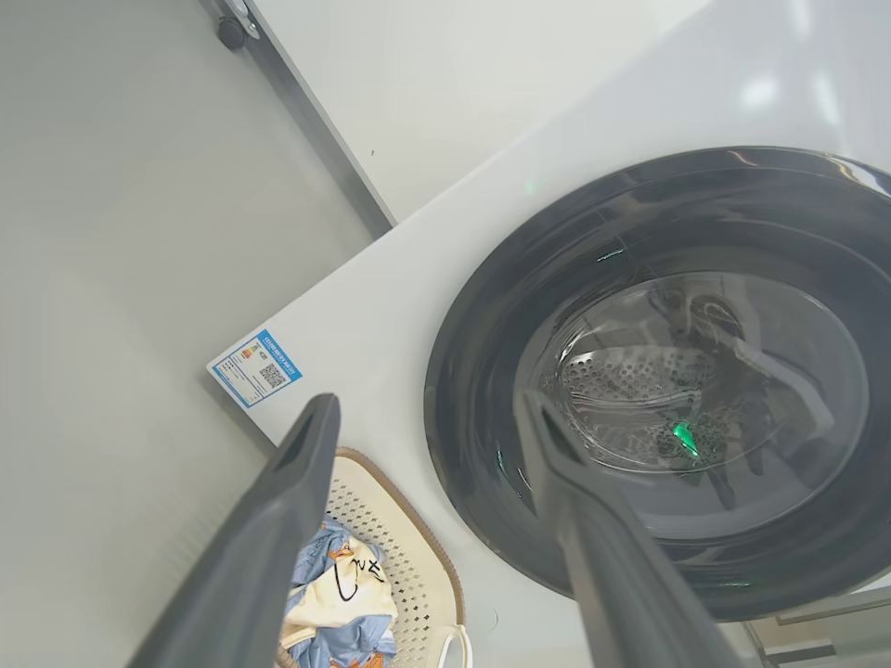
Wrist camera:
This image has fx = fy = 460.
What are the camera-frame x, y, z coordinates of the blue label sticker, in cm? The axes are x forward, y right, z up. (51.5, -18.0, -5.2)
